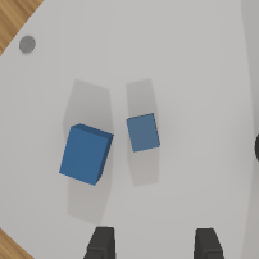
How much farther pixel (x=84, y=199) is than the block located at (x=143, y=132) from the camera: 4.0 cm.
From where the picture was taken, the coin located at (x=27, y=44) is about 28.8 cm away.
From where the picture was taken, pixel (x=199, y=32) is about 26.9 cm away.
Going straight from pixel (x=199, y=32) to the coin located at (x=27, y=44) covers 18.5 cm.
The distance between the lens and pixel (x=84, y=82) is 28.8 cm.
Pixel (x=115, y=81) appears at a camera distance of 28.4 cm.
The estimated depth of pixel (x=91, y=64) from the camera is 28.5 cm.
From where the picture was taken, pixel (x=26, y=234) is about 31.7 cm away.
